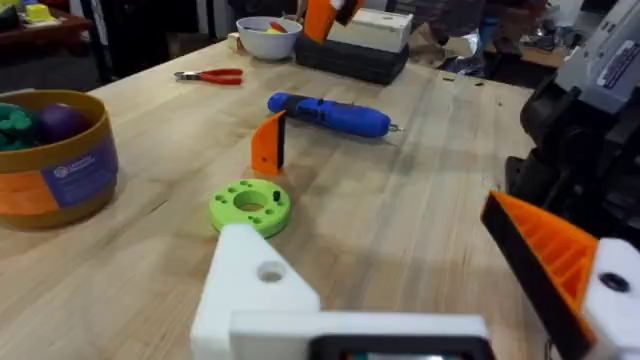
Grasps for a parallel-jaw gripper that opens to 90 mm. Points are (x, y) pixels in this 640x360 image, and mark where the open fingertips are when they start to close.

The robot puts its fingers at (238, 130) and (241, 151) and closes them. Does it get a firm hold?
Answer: No

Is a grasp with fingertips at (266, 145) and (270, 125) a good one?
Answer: Yes

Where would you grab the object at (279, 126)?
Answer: [[248, 142], [297, 128]]

